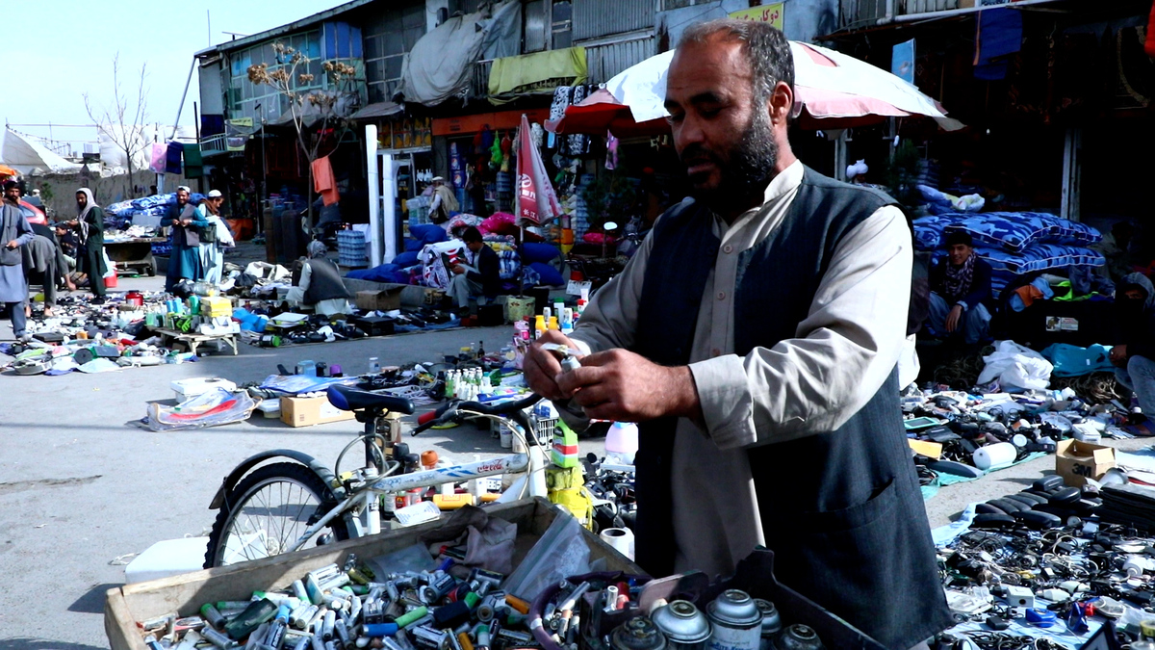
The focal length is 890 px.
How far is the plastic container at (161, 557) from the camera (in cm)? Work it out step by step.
Edges: (126, 566), (206, 550)
Real size ≈ 38.7 cm
Size in pixels = √((206 - 126)² + (566 - 550)²) = 82 px
Distance from the camera = focal length × real size / size in pixels = 890 × 38.7 / 82 = 420.0 cm
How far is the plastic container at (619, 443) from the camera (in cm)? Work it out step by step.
Edges: (621, 422), (621, 464)
Real size ≈ 30.2 cm
Size in pixels = 464 - 422 = 42 px
Distance from the camera = focal length × real size / size in pixels = 890 × 30.2 / 42 = 640.0 cm
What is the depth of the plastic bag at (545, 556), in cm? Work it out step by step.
Edges: (576, 519), (516, 596)
Real size ≈ 25.1 cm
Size in pixels = √((576 - 516)² + (596 - 519)²) = 98 px
Distance from the camera = focal length × real size / size in pixels = 890 × 25.1 / 98 = 227.9 cm
